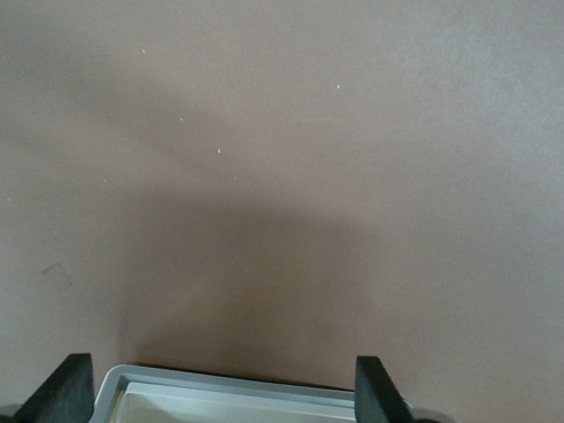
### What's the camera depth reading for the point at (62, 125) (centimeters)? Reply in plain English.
The depth is 31.6 cm.

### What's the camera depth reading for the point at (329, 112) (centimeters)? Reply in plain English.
The depth is 31.5 cm.

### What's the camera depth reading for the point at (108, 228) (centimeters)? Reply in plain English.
The depth is 35.2 cm.

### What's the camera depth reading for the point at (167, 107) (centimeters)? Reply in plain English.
The depth is 31.2 cm.

